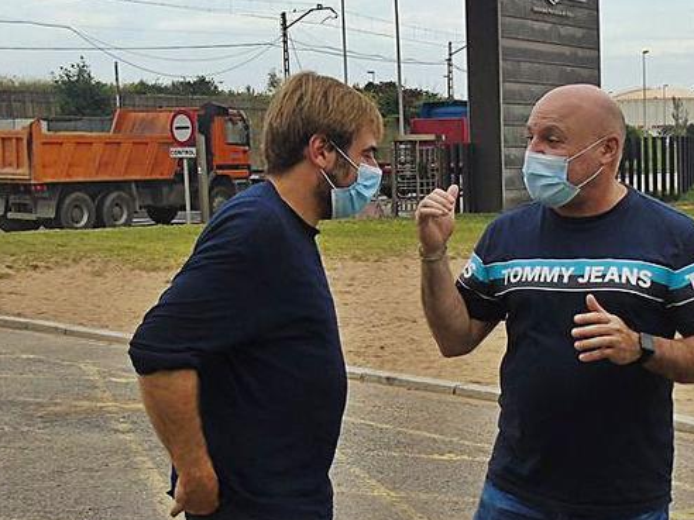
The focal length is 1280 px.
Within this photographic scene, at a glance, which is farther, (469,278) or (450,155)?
(450,155)

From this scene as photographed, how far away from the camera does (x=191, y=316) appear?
266cm

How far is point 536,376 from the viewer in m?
3.05

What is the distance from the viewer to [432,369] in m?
10.1

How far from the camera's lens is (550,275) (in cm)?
305

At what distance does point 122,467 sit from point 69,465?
0.98ft

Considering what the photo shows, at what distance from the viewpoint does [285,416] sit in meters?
2.77

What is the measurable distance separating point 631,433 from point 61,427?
5.56 metres

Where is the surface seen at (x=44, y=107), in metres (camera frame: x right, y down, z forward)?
(-9.66, -4.87, 40.85)

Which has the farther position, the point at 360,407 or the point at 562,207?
the point at 360,407

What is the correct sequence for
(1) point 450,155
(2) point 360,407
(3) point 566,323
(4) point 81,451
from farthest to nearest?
(1) point 450,155 > (2) point 360,407 > (4) point 81,451 > (3) point 566,323

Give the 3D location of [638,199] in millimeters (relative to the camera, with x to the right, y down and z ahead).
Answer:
(725, -151, 3168)

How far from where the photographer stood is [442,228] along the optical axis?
10.3ft

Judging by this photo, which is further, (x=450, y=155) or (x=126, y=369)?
(x=450, y=155)

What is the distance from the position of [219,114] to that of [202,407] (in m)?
24.5

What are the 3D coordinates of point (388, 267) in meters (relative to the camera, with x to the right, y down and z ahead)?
(0.52, 0.09, 15.90)

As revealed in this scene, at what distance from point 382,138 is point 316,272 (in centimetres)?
52

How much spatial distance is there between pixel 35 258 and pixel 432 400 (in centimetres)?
841

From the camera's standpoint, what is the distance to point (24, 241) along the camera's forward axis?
57.8 ft

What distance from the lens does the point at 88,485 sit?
258 inches

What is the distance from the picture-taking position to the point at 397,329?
1192cm

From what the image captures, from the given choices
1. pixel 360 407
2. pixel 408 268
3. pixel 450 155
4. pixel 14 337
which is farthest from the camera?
pixel 450 155

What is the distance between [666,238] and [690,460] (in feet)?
15.0
